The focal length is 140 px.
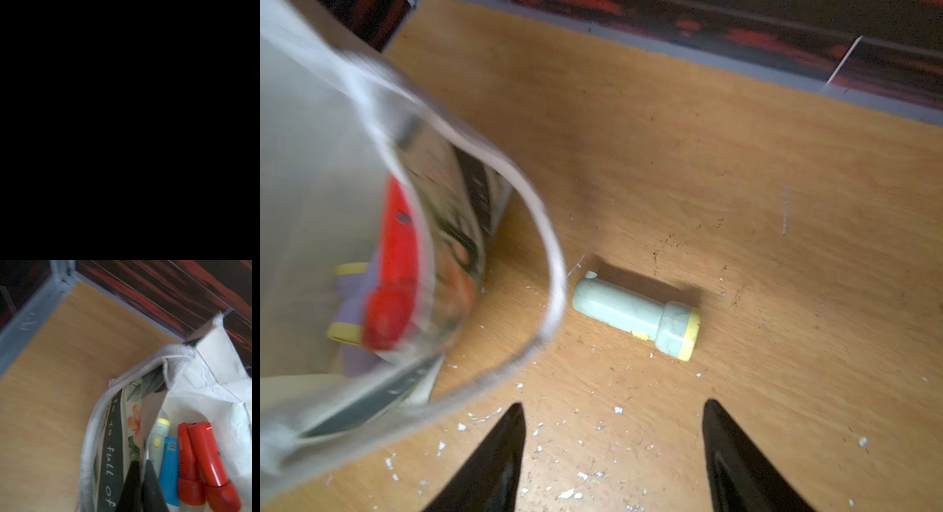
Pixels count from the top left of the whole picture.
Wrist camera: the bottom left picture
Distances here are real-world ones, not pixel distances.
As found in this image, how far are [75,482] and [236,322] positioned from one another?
53.3 centimetres

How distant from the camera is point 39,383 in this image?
0.312m

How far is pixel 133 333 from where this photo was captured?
43.0 centimetres

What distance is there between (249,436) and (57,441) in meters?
0.326

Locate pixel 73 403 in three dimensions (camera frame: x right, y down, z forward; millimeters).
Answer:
(-114, 36, 318)

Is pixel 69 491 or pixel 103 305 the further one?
pixel 103 305

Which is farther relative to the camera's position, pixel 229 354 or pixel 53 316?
pixel 53 316

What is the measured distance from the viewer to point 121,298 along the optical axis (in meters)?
0.445

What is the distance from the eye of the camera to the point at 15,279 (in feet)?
1.070

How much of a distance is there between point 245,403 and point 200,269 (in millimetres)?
297

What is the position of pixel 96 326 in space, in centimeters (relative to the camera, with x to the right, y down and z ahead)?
(-8.1, -15.3, 39.8)

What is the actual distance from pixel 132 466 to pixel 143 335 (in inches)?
16.08

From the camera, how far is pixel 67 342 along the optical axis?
0.358m

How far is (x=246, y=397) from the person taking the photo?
18.1 cm

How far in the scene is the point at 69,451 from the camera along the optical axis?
0.290m

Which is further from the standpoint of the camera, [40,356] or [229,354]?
[40,356]

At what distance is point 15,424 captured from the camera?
28.0 cm
